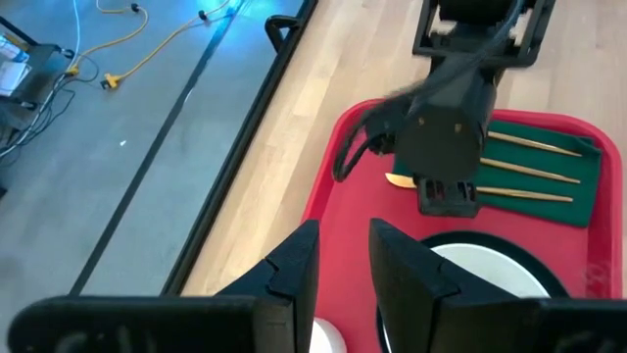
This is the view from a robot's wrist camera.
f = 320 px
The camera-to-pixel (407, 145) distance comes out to 0.25 meters.
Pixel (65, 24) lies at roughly 2.84 meters from the camera.
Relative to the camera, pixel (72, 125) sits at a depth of 2.21 meters.
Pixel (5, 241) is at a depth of 1.92 meters.
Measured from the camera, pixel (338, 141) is 0.50 meters away.
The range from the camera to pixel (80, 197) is 1.88 meters.
